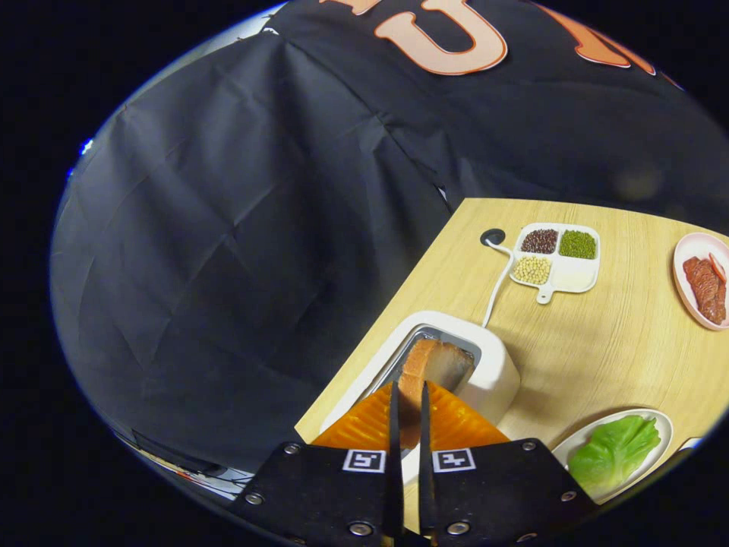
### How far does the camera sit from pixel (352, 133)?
30.5 inches

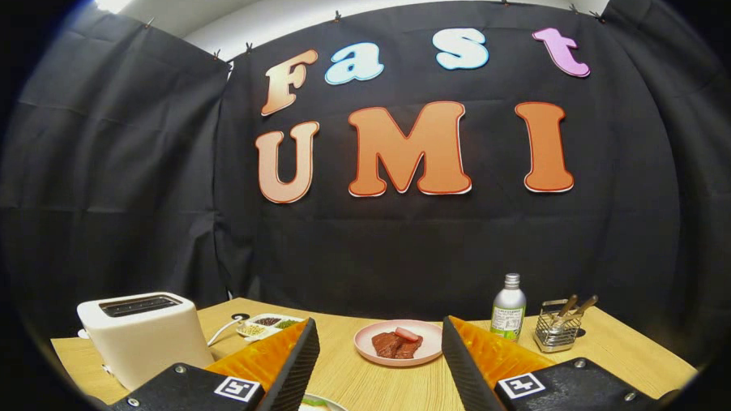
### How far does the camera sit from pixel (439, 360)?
16.0 inches

